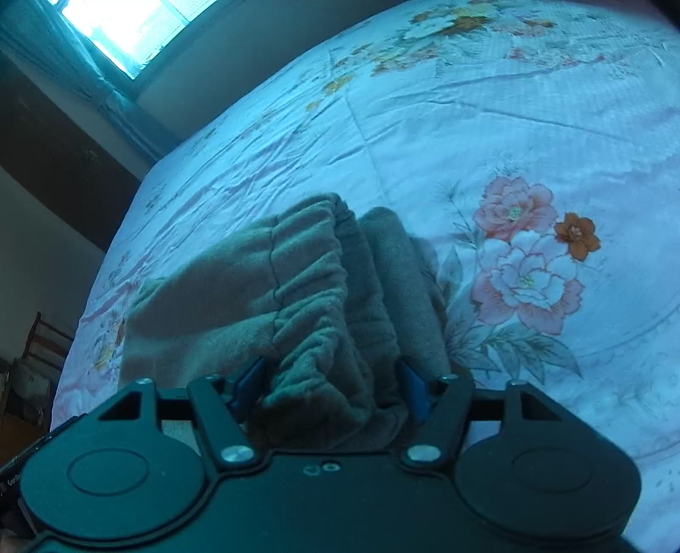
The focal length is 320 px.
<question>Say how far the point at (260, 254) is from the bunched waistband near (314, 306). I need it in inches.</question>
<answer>2.2 inches</answer>
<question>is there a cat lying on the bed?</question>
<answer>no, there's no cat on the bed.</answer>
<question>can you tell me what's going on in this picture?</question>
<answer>a black gripper is reaching for a folded greyish garment lying on a bed with a flowery sheet, with a bright window and curtain in the background.</answer>
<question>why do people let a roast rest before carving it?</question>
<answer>resting helps the meat hold on to its juices when it's cut.</answer>
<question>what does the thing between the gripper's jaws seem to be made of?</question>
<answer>it looks like it's made of soft fabric.</answer>
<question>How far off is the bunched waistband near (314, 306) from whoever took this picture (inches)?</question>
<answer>5.0 inches</answer>
